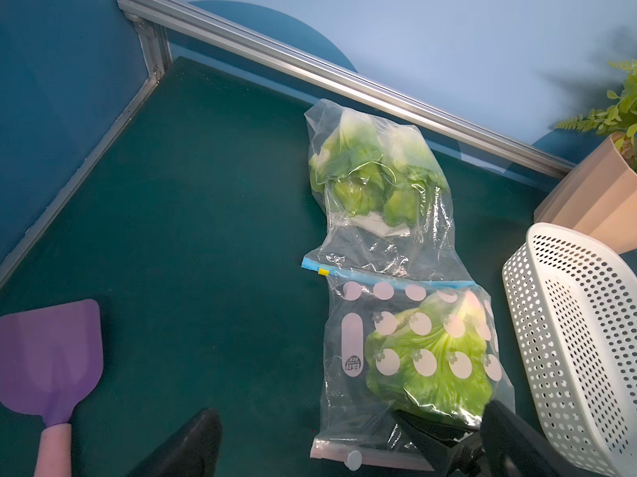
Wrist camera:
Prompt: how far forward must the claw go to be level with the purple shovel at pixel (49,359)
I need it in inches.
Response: 4.4 in

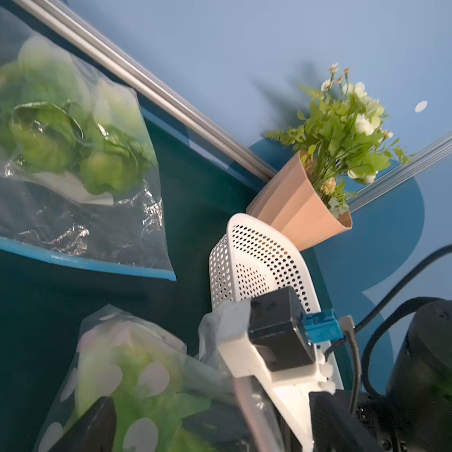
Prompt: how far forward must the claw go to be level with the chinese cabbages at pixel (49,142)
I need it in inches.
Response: 9.6 in

